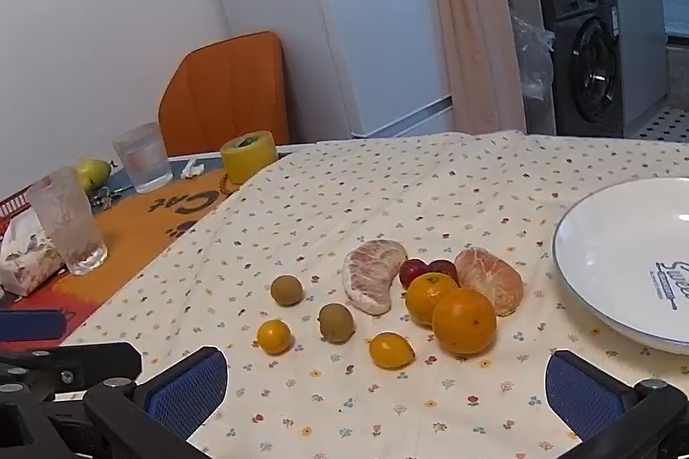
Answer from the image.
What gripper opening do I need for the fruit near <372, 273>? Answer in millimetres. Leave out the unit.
43

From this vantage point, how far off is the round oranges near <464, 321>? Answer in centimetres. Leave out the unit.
30.5

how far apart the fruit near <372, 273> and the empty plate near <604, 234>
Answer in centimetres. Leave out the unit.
18.9

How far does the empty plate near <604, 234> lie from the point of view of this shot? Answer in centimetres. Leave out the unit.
37.0

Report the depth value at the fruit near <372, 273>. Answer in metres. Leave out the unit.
0.402

